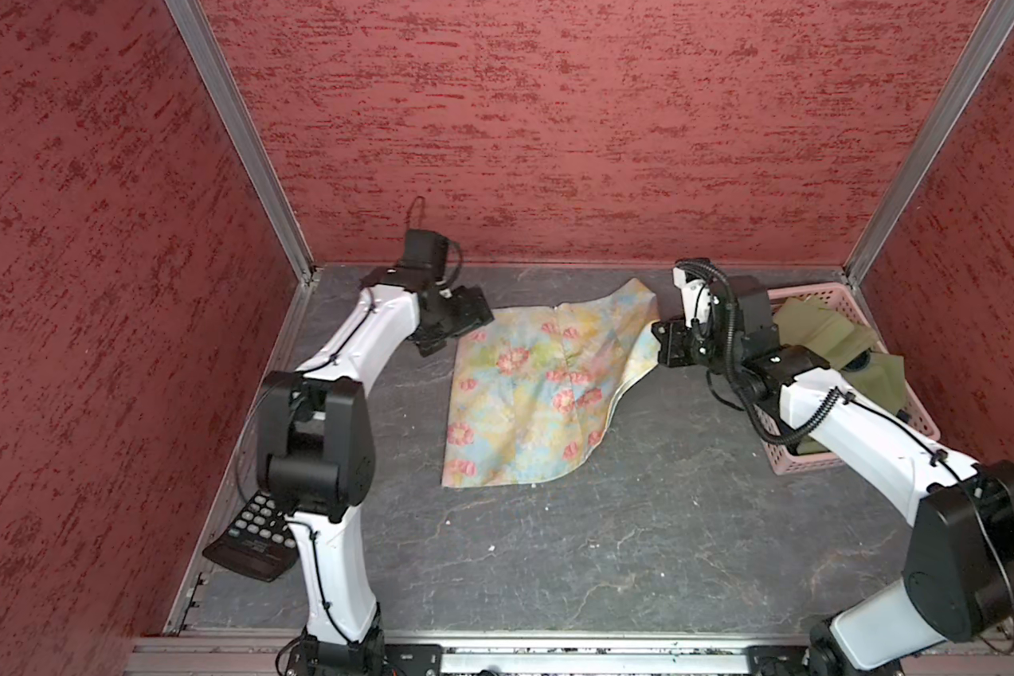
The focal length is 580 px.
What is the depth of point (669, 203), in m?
1.139
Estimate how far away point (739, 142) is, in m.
1.038
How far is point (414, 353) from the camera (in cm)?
109.0
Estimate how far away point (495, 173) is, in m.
1.088
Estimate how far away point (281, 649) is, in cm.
76.6
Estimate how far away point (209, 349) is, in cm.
93.3
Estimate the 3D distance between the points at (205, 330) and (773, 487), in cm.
94.4
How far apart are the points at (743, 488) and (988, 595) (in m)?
0.486
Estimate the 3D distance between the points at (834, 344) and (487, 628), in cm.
67.8
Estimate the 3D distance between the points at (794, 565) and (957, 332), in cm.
48.7
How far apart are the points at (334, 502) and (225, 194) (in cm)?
68.7
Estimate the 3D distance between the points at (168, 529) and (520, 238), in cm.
78.4
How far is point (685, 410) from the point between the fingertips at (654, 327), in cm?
21.5
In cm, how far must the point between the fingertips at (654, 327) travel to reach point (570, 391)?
22.1
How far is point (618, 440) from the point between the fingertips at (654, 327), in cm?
22.3
